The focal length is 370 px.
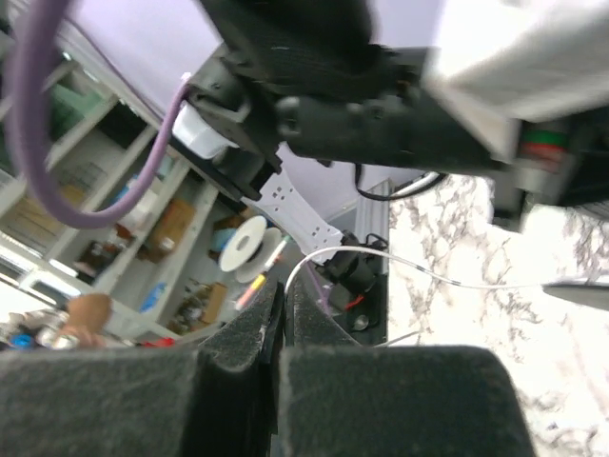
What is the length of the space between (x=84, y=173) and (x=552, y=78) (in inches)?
99.96

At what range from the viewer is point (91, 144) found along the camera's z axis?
2270mm

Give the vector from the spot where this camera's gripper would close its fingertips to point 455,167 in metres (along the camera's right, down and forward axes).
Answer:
(0.070, -0.047, 0.013)

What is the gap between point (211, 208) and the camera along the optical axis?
2997 mm

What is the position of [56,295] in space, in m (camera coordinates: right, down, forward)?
(-1.366, 0.351, 2.009)

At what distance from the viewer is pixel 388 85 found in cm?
15.8

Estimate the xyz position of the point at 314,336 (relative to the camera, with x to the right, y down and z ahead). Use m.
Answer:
(0.002, 0.023, 0.082)

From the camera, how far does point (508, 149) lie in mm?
120

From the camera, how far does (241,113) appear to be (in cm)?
20.1

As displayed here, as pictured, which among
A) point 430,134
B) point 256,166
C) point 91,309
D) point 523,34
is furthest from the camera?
point 91,309

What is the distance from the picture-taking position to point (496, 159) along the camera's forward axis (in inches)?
5.78

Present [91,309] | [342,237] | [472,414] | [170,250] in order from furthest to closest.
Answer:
[170,250], [91,309], [342,237], [472,414]

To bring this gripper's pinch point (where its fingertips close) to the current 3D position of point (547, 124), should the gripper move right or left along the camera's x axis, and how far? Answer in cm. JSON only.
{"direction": "right", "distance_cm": 7.8}

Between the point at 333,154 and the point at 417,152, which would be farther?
the point at 333,154

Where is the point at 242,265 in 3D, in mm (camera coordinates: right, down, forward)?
(-204, 106, 1166)

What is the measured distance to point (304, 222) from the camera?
0.576 metres

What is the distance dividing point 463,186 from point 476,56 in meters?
0.673

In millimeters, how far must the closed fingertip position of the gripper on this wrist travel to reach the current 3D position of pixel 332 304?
637

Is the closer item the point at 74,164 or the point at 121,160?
the point at 74,164

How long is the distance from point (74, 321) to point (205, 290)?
5.187 feet

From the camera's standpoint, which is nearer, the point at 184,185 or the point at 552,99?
the point at 552,99

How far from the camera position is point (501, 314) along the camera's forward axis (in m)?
0.504

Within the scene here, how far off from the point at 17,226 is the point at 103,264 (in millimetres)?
492

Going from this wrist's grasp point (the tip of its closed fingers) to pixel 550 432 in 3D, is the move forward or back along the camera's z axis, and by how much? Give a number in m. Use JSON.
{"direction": "forward", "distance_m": 0.241}

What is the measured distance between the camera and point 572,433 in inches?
14.84

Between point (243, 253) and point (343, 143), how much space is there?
941 mm

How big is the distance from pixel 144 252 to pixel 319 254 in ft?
7.277
